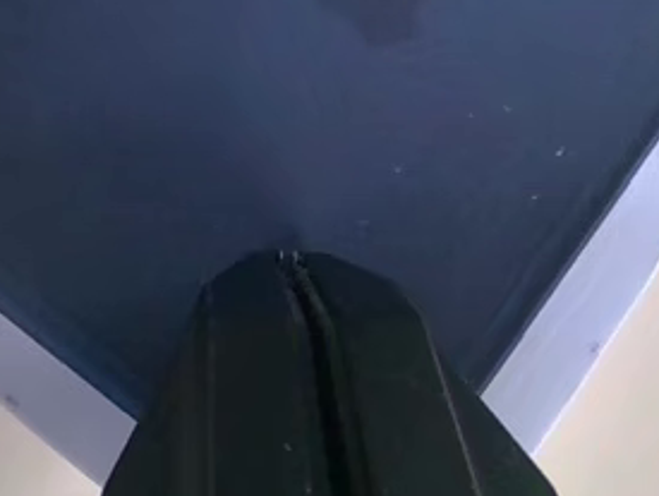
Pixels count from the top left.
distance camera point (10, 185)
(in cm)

9.2

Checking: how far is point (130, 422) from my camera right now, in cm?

9.0

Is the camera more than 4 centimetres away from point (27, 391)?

yes

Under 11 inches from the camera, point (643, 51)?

yes

